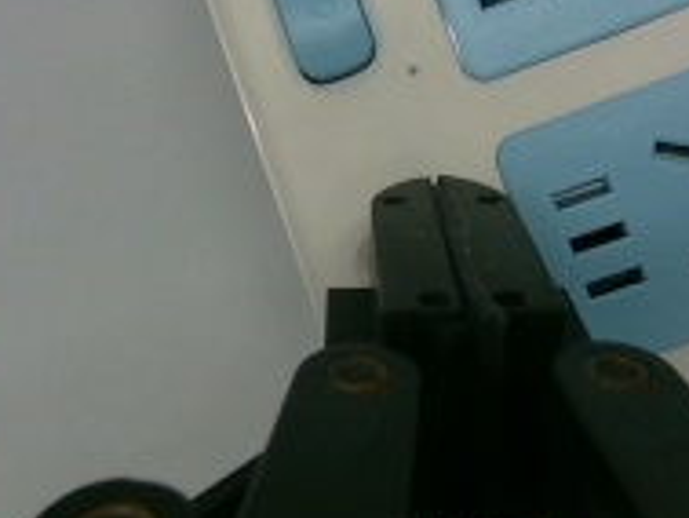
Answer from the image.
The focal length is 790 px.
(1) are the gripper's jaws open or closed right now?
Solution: they look closed, or very nearly so, with just a thin gap between them.
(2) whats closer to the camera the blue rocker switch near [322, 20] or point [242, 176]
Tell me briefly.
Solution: The blue rocker switch near [322, 20] is in front.
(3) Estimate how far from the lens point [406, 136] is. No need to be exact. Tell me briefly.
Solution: Maybe 0.11 m.
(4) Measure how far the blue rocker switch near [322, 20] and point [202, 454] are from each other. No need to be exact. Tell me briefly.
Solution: Straight line: 0.08 m.
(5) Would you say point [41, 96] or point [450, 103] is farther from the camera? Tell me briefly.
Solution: Point [41, 96], it's more distant.
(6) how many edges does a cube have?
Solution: a cube has 12 edges.
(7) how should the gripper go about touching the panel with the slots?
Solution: press gently, and keep the tips out of the slots
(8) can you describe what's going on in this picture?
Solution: a dark robot gripper reaches in from the bottom over a pale panel that looks like a power strip. the panel has blue sections with dark slots and a rounded blue piece near the top. a plain grey surface fills the left side.
